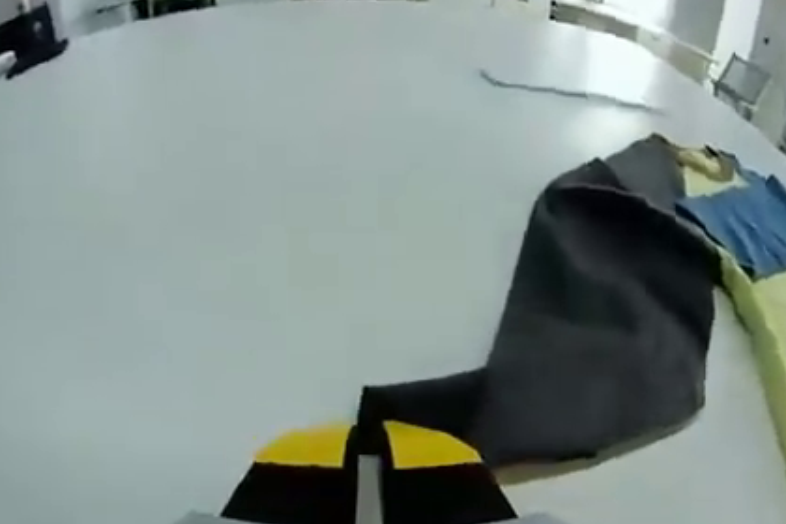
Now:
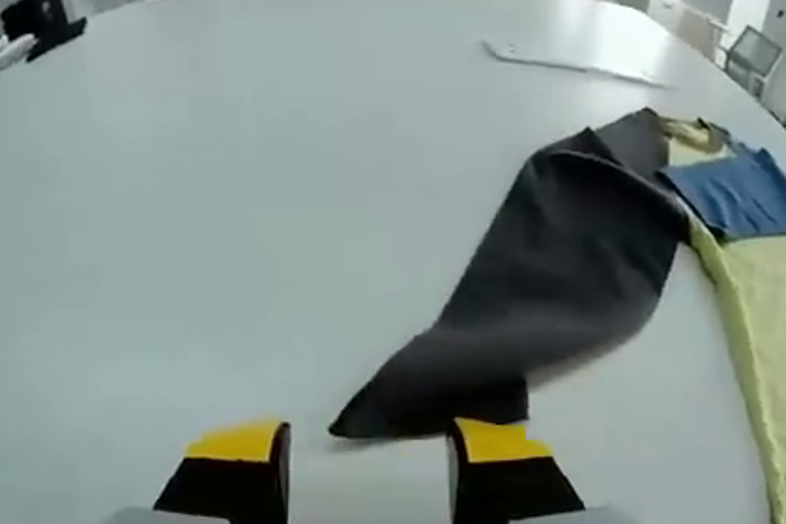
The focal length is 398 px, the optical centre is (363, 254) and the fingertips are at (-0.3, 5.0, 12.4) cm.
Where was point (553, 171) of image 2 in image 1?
[570, 203]
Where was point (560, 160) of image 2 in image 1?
[577, 192]
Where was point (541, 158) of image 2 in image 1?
[556, 190]
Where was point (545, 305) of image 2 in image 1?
[586, 351]
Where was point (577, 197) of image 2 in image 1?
[600, 233]
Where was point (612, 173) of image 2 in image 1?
[632, 204]
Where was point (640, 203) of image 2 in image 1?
[668, 238]
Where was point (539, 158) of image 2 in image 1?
[554, 190]
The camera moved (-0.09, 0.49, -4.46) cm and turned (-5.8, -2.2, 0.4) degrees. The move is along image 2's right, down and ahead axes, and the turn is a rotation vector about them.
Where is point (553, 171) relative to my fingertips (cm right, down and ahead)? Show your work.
Same point in image 1: (570, 203)
Lens distortion: large, but it mostly cancels out here
Corrected for the turn = (570, 203) rotated by (5.8, 2.2, -0.4) degrees = (593, 158)
Parallax in x = 593 − 553 = 40 px
Pixels from centre = 593 − 363 = 230 px
Depth = (focal length × move right − pixels from centre × move ahead) ÷ parallax = (398 × (-0.09) − 230 × (-4.46)) ÷ 40 = (-35.82 − (-1025.8)) ÷ 40 = 989.98 ÷ 40 = 24.7 cm
Right of the camera ≈ 13.0 cm
Down from the camera ≈ -5.8 cm
Offset = (right, down, depth) − fingertips = (13.0, -5.8, 24.7) − (-0.3, 5.0, 12.4) = (13.3, -10.8, 12.3) cm
If I closed now, would that point be between the fingertips? no
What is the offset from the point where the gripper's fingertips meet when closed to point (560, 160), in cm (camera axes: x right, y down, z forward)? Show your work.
Same point in image 1: (577, 192)
Lens distortion: large, but it mostly cancels out here
Corrected for the turn = (577, 192) rotated by (5.8, 2.2, -0.4) degrees = (602, 146)
Parallax in x = 602 − 560 = 42 px
Pixels from centre = 602 − 363 = 239 px
Depth = (focal length × move right − pixels from centre × move ahead) ÷ parallax = (398 × (-0.09) − 239 × (-4.46)) ÷ 42 = (-35.82 − (-1065.94)) ÷ 42 = 1030.12 ÷ 42 = 24.5 cm
Right of the camera ≈ 13.6 cm
Down from the camera ≈ -6.5 cm
Offset = (right, down, depth) − fingertips = (13.6, -6.5, 24.5) − (-0.3, 5.0, 12.4) = (13.9, -11.5, 12.1) cm
If I closed now, would that point be between the fingertips? no
